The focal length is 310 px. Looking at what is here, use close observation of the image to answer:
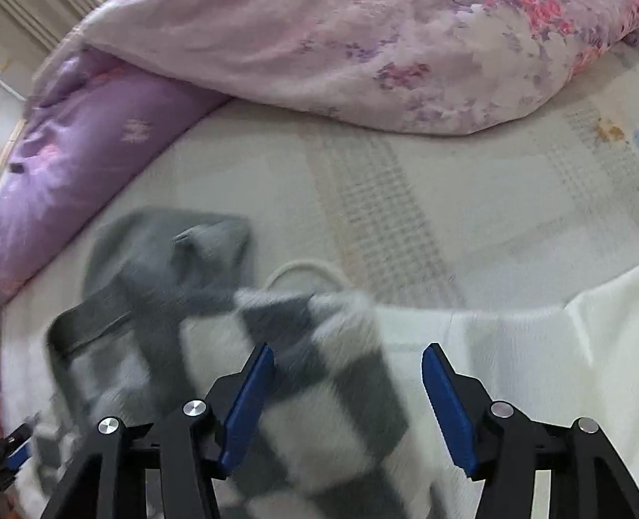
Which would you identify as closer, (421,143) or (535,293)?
(535,293)

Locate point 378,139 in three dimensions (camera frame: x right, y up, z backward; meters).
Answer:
(0.043, 0.092, -0.223)

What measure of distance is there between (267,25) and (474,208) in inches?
9.10

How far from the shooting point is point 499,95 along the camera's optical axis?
18.7 centimetres

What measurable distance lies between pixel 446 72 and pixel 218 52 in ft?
0.68

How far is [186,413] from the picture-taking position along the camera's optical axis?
0.07 m

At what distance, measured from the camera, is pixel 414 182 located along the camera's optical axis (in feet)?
0.66

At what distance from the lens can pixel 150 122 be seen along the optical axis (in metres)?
0.30

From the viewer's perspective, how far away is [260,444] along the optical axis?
0.13m

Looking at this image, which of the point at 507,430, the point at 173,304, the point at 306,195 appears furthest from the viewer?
the point at 306,195

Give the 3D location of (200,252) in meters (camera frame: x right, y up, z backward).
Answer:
(-0.086, 0.006, -0.216)

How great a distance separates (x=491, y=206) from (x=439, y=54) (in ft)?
0.39

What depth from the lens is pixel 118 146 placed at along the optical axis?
0.994 feet

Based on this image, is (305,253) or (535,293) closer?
(535,293)

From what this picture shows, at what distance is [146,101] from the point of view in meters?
0.29

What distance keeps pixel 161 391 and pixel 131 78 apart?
0.37 m

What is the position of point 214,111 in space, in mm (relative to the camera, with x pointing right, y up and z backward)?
(-120, 167, -311)

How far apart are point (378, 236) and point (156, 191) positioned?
245 mm

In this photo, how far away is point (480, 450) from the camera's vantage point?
0.191 ft

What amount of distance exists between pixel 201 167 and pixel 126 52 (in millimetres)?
213

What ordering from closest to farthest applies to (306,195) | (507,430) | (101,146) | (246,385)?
(507,430), (246,385), (306,195), (101,146)

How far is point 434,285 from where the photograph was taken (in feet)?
0.56

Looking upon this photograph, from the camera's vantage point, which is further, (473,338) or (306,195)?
(306,195)
